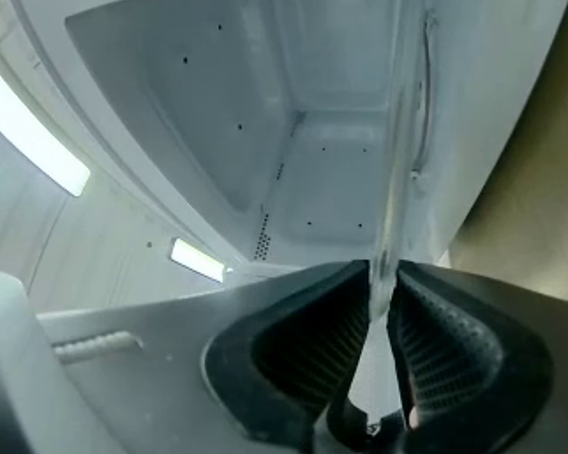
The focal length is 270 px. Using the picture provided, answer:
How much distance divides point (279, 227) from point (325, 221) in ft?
0.192

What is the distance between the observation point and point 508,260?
133 millimetres

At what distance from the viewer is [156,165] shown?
0.628 ft

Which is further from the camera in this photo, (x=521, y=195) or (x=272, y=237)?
(x=272, y=237)

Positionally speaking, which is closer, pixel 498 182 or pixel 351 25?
pixel 498 182

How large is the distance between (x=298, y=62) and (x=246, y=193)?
218 mm

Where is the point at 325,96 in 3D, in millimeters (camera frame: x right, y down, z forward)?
(60, -216, 411)

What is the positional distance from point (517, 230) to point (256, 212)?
29.6cm

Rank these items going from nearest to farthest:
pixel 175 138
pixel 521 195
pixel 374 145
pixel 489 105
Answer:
pixel 489 105
pixel 521 195
pixel 175 138
pixel 374 145

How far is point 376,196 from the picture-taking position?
0.353 metres

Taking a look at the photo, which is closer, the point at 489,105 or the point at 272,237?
the point at 489,105

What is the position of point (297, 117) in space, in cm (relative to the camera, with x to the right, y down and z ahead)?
(1.5, -18.1, 43.3)

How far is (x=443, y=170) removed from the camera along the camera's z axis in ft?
0.426

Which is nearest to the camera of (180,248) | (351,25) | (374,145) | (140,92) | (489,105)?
(489,105)

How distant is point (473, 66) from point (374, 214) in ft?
0.934

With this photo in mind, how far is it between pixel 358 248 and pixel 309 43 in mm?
300

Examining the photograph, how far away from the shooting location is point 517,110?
0.074 metres

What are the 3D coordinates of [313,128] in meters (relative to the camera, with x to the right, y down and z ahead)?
(0.042, -0.160, 0.422)

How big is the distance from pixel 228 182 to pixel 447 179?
0.222 meters

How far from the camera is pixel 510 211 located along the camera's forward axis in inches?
4.84

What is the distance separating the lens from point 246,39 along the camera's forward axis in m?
0.288

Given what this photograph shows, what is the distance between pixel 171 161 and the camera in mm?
204

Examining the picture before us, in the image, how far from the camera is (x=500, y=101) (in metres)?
0.074
